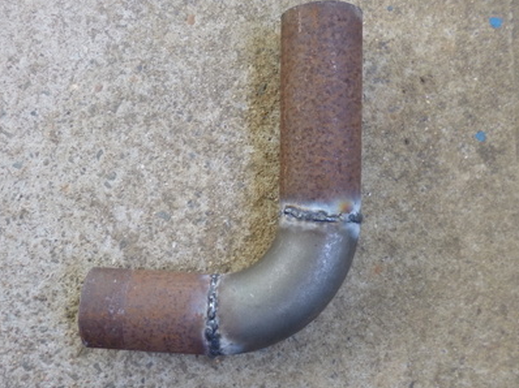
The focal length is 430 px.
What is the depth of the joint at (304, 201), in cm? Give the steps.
Opposite edges: (351, 4), (91, 347)
Physical span ≈ 33.0 cm
Span in pixels = √((351 − 91)² + (347 − 4)²) = 430 px
Distance from the camera = focal length × physical span / span in pixels = 430 × 33.0 / 430 = 33.0 cm
